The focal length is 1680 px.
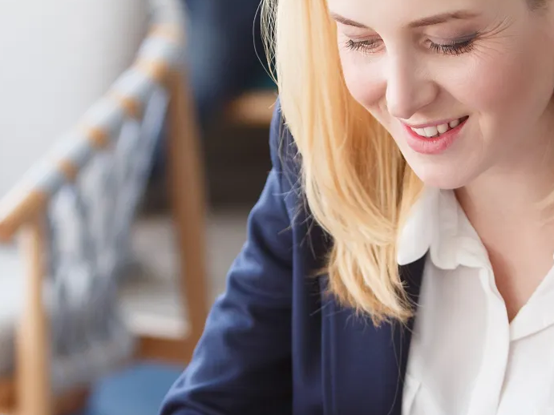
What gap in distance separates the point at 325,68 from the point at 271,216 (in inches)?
6.4

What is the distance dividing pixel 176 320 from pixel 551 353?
242 cm

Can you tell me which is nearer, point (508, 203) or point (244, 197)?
point (508, 203)

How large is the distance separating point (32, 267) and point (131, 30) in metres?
0.58

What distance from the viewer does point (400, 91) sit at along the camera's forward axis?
1414mm

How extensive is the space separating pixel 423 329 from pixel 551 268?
0.45ft

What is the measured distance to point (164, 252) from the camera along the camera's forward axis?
4.41m

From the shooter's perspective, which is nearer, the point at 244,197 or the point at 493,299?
the point at 493,299

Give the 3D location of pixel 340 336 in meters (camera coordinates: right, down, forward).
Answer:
(0.06, 0.12, 1.59)

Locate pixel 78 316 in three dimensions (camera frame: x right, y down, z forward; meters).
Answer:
(-0.35, 0.19, 2.95)

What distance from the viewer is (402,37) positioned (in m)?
1.41

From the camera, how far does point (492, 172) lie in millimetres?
1577

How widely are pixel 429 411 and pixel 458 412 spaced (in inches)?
1.1

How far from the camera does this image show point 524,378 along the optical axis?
1.54 m

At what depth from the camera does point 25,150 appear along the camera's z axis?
312 centimetres

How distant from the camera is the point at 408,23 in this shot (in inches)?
55.3

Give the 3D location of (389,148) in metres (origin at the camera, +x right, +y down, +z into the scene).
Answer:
(0.11, -0.06, 1.60)

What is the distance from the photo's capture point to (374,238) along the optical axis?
5.14 ft

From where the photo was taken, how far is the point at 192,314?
11.5 ft

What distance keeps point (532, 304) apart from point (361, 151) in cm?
22
